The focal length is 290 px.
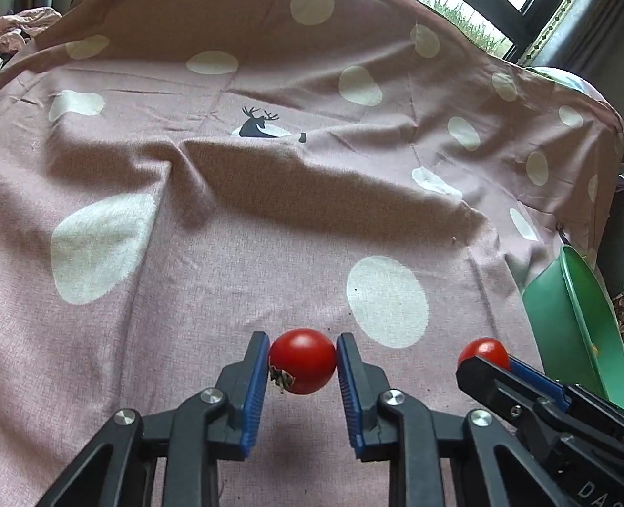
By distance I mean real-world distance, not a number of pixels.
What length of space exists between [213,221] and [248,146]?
0.055 m

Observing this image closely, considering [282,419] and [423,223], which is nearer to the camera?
[282,419]

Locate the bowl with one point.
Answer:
[563, 309]

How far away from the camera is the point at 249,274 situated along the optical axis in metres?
0.169

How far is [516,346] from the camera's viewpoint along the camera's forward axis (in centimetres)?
18.1

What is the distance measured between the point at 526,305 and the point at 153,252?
0.298 m

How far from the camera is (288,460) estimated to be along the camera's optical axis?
0.378 ft

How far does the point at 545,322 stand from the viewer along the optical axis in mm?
182

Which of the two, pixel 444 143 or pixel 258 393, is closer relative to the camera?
pixel 258 393

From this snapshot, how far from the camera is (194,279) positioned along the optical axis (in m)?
0.153

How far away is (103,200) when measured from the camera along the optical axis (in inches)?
5.29

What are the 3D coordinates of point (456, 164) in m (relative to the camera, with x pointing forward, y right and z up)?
(0.378, 0.211, 0.131)

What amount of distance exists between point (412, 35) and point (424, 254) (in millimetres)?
401

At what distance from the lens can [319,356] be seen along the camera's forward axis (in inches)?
4.36

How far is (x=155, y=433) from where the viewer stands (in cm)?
6.2

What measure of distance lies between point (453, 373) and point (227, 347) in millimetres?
152

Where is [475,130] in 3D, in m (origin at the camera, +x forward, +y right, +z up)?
(0.421, 0.285, 0.218)

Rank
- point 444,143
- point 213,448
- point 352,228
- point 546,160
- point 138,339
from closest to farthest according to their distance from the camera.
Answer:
point 213,448 → point 138,339 → point 352,228 → point 444,143 → point 546,160
